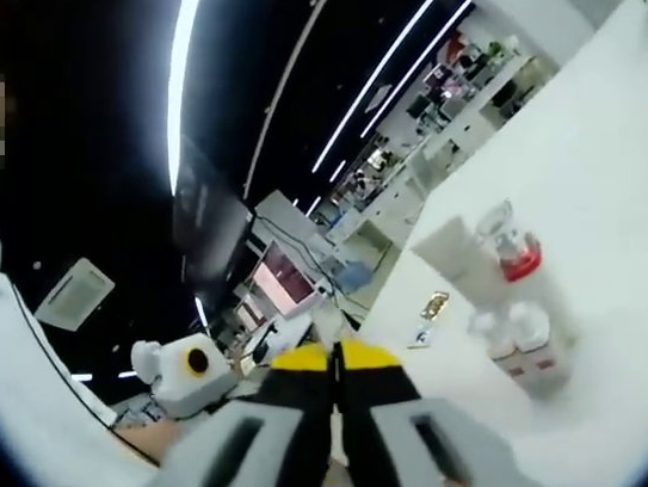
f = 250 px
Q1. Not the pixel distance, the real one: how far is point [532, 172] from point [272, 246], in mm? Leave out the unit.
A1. 773

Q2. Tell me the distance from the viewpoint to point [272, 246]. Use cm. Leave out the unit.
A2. 81.1

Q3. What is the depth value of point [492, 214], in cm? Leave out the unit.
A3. 16.5

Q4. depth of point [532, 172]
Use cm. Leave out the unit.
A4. 39.5

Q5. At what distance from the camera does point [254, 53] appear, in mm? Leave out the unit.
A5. 1957

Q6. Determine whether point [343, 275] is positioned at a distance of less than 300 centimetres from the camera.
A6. No.

